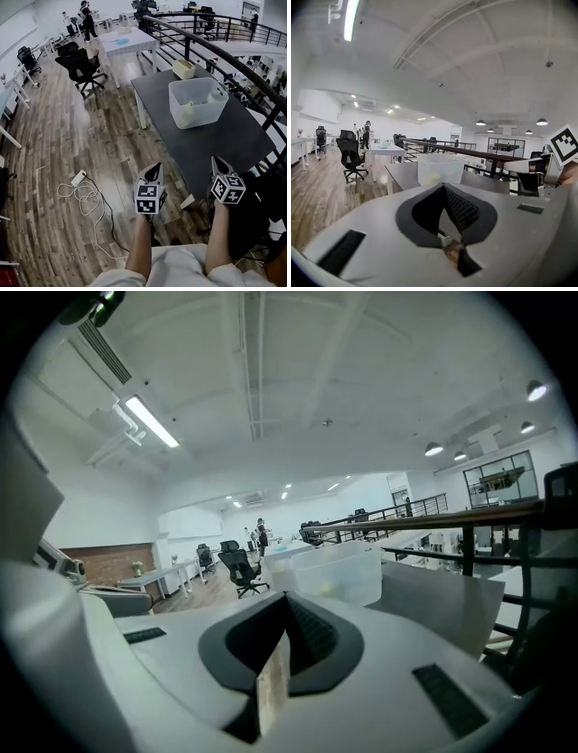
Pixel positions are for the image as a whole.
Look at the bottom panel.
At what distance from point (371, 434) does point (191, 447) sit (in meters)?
4.558

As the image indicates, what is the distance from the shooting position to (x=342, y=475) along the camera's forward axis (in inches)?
119.90

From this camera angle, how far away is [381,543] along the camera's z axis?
10.513 ft

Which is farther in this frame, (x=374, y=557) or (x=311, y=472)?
(x=311, y=472)

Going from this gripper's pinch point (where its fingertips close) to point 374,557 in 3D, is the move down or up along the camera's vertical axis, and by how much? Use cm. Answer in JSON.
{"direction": "down", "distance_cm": 7.5}

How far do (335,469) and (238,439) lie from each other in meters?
2.286

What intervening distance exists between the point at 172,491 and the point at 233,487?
1.487 metres

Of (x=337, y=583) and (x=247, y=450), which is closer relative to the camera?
(x=337, y=583)

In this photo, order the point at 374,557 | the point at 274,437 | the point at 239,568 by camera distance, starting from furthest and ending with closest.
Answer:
the point at 274,437 → the point at 239,568 → the point at 374,557

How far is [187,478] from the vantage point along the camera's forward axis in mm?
2543

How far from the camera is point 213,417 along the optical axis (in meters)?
1.863

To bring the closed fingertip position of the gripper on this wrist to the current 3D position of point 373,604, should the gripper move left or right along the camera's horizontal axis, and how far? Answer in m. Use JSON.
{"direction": "right", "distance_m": 0.336}

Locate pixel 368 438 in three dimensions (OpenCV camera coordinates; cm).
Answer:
(213.7, -227.1, 310.9)

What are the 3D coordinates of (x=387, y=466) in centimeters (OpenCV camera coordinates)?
(279.8, -156.6, 326.3)

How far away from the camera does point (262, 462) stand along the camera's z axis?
2773mm

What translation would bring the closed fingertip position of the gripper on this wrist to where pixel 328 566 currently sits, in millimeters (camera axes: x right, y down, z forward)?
(141, 105, 341)

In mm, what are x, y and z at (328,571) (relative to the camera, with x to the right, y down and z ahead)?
(133, 175, 451)

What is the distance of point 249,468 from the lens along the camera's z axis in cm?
273.6

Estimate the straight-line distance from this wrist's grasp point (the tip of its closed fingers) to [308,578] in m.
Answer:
0.394

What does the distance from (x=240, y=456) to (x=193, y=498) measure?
1.396 m

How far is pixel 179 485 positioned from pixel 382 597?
371.7 cm

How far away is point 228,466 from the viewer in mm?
2673

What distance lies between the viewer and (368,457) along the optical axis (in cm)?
313.5

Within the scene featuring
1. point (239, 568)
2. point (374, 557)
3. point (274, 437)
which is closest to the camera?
point (374, 557)

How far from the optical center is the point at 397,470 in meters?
3.336

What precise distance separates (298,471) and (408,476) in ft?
13.544

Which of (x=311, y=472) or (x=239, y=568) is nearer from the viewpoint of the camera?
(x=239, y=568)
